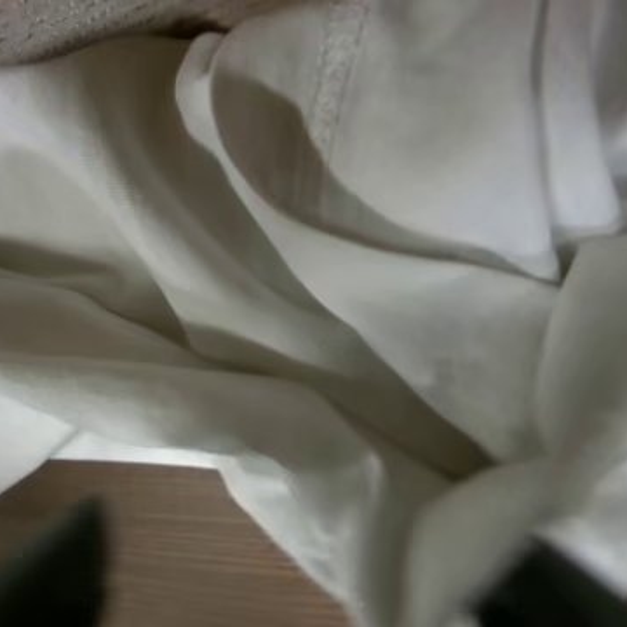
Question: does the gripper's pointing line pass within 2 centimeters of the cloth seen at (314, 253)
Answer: No.

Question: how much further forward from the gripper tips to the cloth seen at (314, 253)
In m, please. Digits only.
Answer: 0.024

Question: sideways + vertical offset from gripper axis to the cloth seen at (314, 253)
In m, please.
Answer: right 0.003, up 0.039

